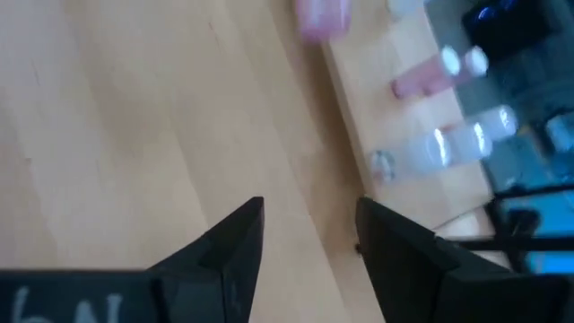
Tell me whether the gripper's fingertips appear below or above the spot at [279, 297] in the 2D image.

above

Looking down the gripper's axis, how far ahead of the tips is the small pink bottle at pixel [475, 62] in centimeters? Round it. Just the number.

22

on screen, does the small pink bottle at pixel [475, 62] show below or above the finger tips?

above

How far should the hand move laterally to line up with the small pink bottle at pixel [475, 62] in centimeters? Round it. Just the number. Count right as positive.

18

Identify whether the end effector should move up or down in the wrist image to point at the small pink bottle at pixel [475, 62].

up

